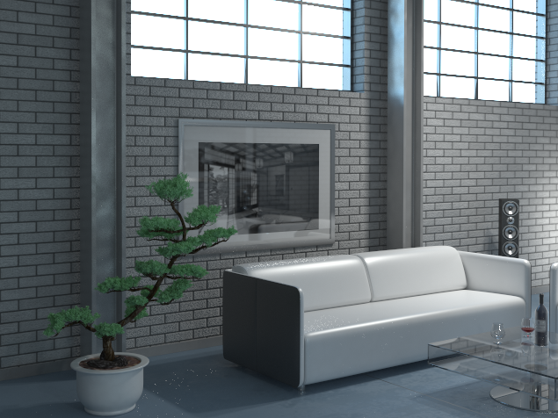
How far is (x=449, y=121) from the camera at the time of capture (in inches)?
291

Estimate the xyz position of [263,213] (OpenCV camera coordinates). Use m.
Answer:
(-0.13, 0.04, 6.17)

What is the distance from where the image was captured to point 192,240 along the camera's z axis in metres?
4.35

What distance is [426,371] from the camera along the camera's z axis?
5.30 meters

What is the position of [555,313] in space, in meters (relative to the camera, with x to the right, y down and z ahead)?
(2.04, 0.77, 5.80)

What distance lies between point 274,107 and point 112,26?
1.57 metres

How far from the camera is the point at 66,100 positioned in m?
5.19

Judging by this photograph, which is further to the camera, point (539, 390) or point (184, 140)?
point (184, 140)

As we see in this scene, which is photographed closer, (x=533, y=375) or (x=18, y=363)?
(x=533, y=375)

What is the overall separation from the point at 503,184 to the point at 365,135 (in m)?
1.93

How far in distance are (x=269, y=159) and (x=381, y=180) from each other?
125 cm

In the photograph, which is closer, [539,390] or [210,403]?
[539,390]

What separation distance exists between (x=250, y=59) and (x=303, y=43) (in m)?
0.57

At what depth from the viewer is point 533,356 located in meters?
4.54

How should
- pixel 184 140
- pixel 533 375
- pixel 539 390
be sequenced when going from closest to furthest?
pixel 539 390 < pixel 533 375 < pixel 184 140

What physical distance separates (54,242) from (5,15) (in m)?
1.51

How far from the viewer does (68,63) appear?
518 centimetres

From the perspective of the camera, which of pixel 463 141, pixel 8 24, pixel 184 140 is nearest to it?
pixel 8 24

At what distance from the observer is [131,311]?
4.64 meters

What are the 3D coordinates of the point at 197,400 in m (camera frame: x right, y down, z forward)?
(-0.48, 1.13, 4.66)

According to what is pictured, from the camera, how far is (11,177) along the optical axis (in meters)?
5.01

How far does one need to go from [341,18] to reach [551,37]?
2901 mm

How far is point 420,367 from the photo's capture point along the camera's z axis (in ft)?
17.7
